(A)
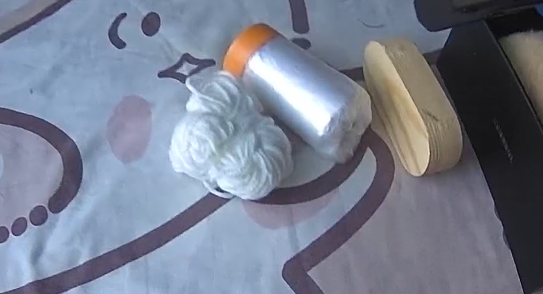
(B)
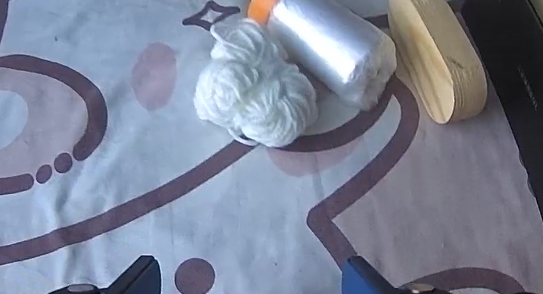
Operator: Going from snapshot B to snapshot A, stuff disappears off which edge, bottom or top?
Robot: bottom
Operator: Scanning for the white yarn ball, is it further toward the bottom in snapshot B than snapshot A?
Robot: no
